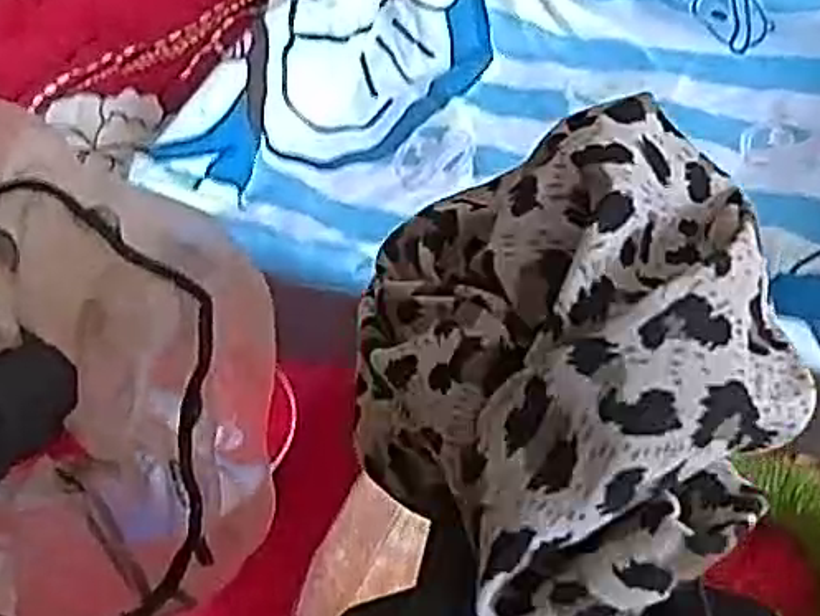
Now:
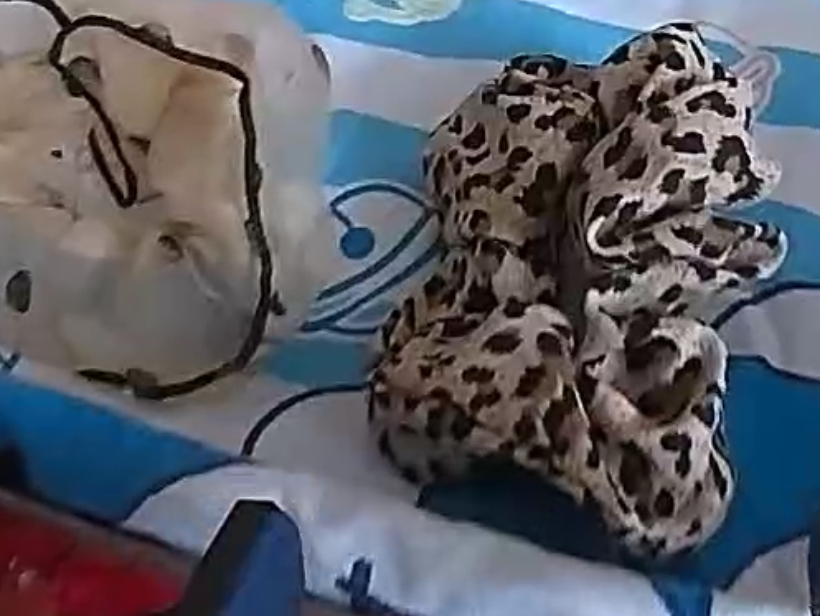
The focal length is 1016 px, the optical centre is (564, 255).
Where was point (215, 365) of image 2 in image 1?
hidden
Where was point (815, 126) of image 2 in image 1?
out of view
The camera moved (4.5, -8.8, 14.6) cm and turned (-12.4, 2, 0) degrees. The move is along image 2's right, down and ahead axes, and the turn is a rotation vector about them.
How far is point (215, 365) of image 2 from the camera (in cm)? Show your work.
In image 1: hidden, so can't triangulate
Estimated depth: about 18.1 cm
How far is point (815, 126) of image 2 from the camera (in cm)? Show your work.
In image 1: out of view, so can't triangulate
Estimated depth: about 22.7 cm
